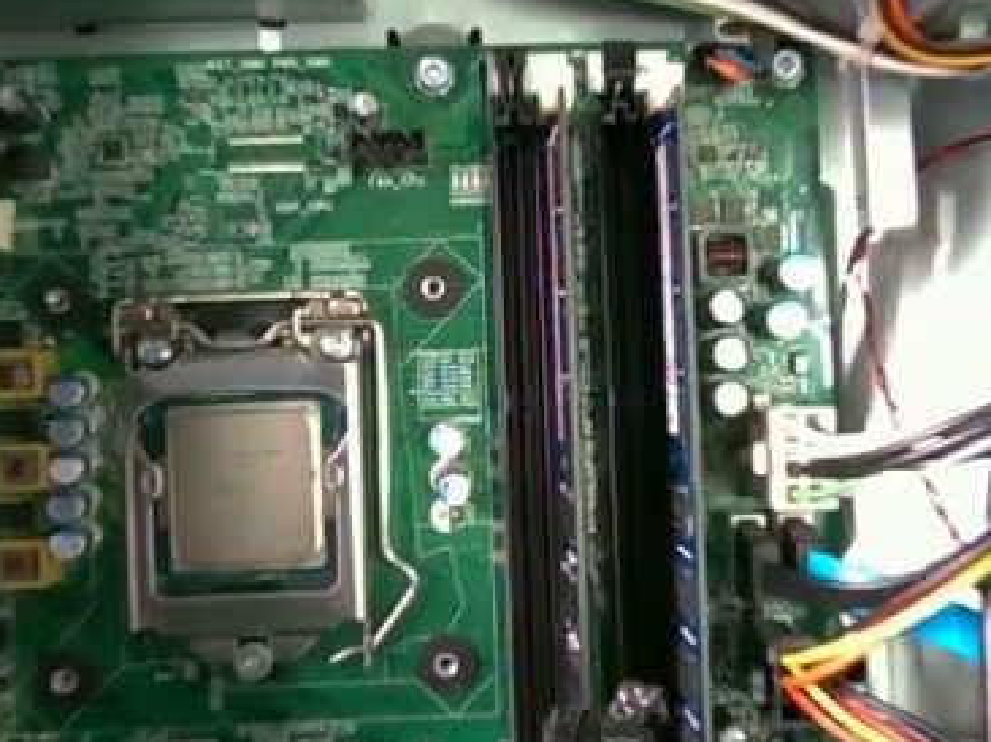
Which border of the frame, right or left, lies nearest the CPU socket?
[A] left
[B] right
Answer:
[A]
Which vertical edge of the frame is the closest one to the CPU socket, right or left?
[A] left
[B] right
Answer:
[A]
